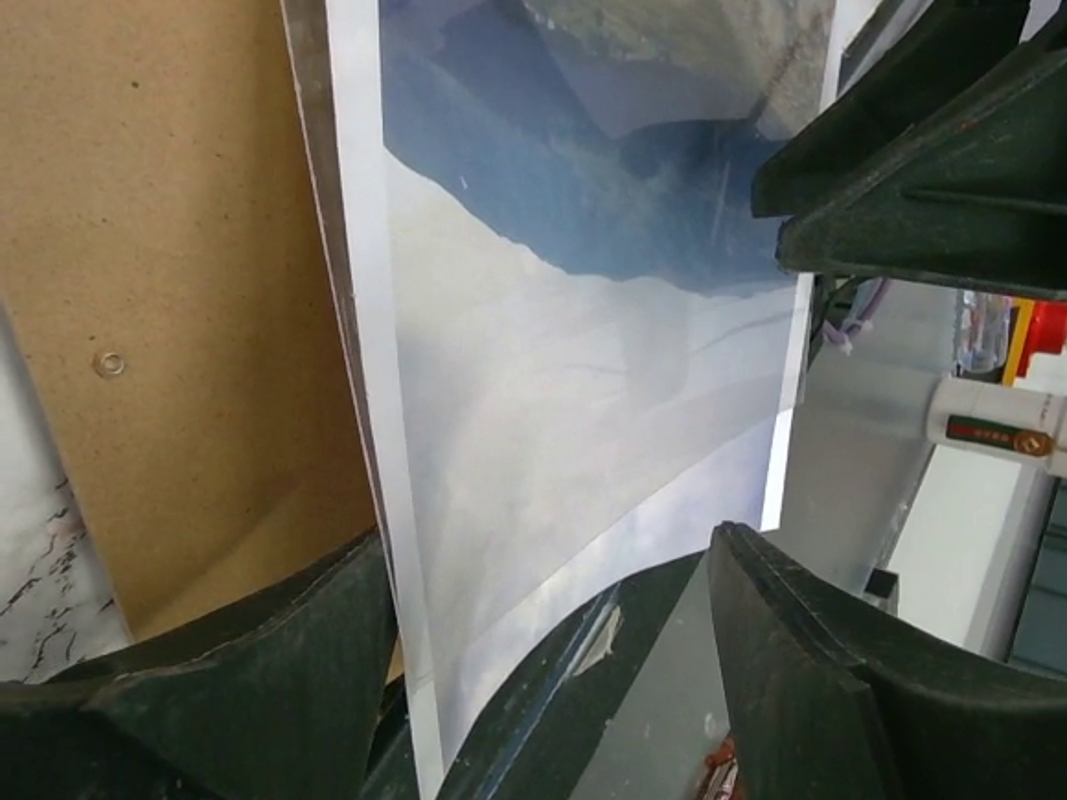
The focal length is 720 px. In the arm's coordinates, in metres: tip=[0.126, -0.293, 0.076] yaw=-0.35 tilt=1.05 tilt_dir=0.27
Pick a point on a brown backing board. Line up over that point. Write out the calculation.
Brown backing board: at (160, 247)
Spot straight below the gripper: (371, 477)
Gap right in the picture ≈ -0.042 m
Gap up in the picture ≈ 0.059 m
Picture right, in the arm's axes = (cos(yaw), sin(yaw)) = (cos(-0.35), sin(-0.35)) = (0.939, -0.343)
Picture up, in the arm's axes = (-sin(yaw), cos(yaw)) = (0.343, 0.939)
Move = gap right × picture right + gap up × picture up = -0.042 × (0.939, -0.343) + 0.059 × (0.343, 0.939) = (-0.019, 0.070) m
Target = tip + move = (0.126, -0.293) + (-0.019, 0.070) = (0.107, -0.223) m
Distance to move = √((-0.019)² + 0.070²) = 0.073 m
Lined up before the move (within 0.02 m)? 0.073 ≥ 0.02, so no
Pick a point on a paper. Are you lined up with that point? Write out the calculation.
Paper: at (582, 320)
Spot straight below the gripper: (371, 477)
Gap right in the picture ≈ 0.086 m
Gap up in the picture ≈ 0.028 m
Picture right, in the arm's axes = (cos(yaw), sin(yaw)) = (cos(-0.35), sin(-0.35)) = (0.939, -0.343)
Picture up, in the arm's axes = (-sin(yaw), cos(yaw)) = (0.343, 0.939)
Move = gap right × picture right + gap up × picture up = 0.086 × (0.939, -0.343) + 0.028 × (0.343, 0.939) = (0.090, -0.003) m
Target = tip + move = (0.126, -0.293) + (0.090, -0.003) = (0.216, -0.296) m
Distance to move = √(0.090² + (-0.003)²) = 0.090 m
Lined up (within 0.02 m)? 0.090 ≥ 0.02, so no
